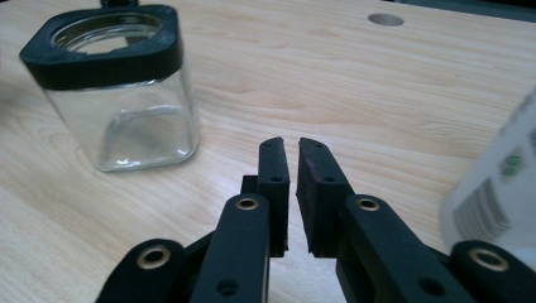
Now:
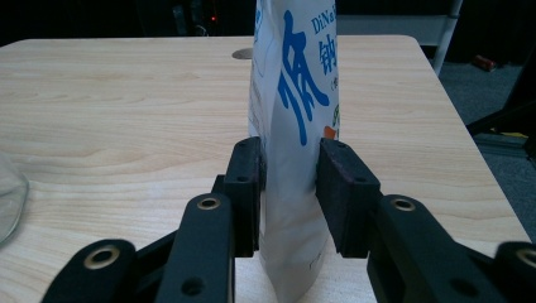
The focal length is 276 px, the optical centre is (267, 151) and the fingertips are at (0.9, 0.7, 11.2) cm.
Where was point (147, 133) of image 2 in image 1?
[297, 82]
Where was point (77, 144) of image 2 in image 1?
[228, 79]
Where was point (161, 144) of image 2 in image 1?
[316, 97]
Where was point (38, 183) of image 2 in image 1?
[200, 110]
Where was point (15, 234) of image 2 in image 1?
[195, 155]
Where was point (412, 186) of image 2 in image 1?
out of view
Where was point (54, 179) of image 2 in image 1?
[215, 110]
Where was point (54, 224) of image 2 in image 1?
[228, 153]
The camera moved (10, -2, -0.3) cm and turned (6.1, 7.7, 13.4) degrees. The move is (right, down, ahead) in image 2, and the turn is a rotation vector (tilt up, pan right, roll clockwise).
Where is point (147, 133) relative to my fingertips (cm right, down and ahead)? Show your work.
Match in image 1: (297, 82)
Lens distortion: small
Without the rotation = (297, 82) rotated by (-6.1, -7.7, -13.4) degrees = (247, 112)
Disparity in x = 247 - 147 = 100 px
Pixels from centre = 247 - 267 = -20 px
Depth = (focal length * move right - pixels from centre * move ahead) / disparity = (276 * 10 - (-20) * (-0.3)) / 100 = (2760 - 6) / 100 = 2754 / 100 = 27.5 cm
Right of the camera = (x - centre x) * depth / focal length = (147 - 267) * 27.5 / 276 = -12.0 cm
Down from the camera = (y - centre y) * depth / focal length = (133 - 151) * 27.5 / 276 = -1.8 cm
Offset = (right, down, depth) - fingertips = (-12.0, -1.8, 27.5) - (0.9, 0.7, 11.2) = (-12.9, -2.5, 16.3) cm
Would closing now pinch that exact spot? no
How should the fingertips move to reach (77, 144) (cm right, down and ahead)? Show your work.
Match in image 1: (228, 79)
Lens distortion: small
Without the rotation = (228, 79) rotated by (-6.1, -7.7, -13.4) degrees = (178, 123)
Disparity in x = 178 - 77 = 101 px
Pixels from centre = 178 - 267 = -89 px
Depth = (focal length * move right - pixels from centre * move ahead) / disparity = (276 * 10 - (-89) * (-0.3)) / 101 = (2760 - 26.7) / 101 = 2733.3 / 101 = 27.1 cm
Right of the camera ≈ -18.9 cm
Down from the camera ≈ -0.7 cm
Offset = (right, down, depth) - fingertips = (-18.9, -0.7, 27.1) - (0.9, 0.7, 11.2) = (-19.8, -1.4, 15.9) cm
Would closing now pinch that exact spot? no
